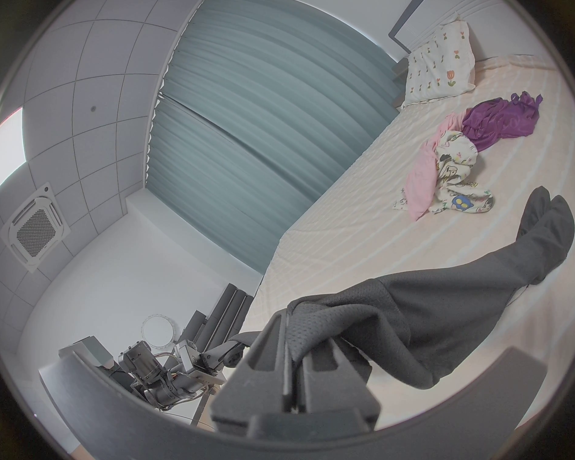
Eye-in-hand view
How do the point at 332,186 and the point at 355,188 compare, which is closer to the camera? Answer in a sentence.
Looking at the point at 332,186 and the point at 355,188, the camera sits closer to the point at 355,188.
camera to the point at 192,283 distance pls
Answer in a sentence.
By my estimate, the point at 192,283 is 2.24 meters from the camera.
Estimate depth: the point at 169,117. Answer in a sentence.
Along the camera's viewing axis, the point at 169,117 is 1.50 meters out.
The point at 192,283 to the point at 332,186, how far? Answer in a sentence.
The point at 192,283 and the point at 332,186 sit about 2.47 meters from each other.
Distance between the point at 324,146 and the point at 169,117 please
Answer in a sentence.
Going straight from the point at 324,146 to the point at 169,117 covers 2.06 meters.
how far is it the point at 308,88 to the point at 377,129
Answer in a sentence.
Going straight from the point at 308,88 to the point at 377,129 covers 0.74 meters.
